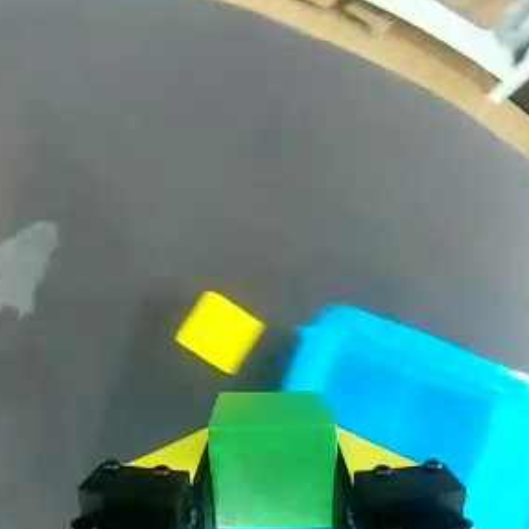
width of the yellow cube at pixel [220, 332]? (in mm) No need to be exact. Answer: 34 millimeters
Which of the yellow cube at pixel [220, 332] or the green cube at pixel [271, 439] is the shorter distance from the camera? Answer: The green cube
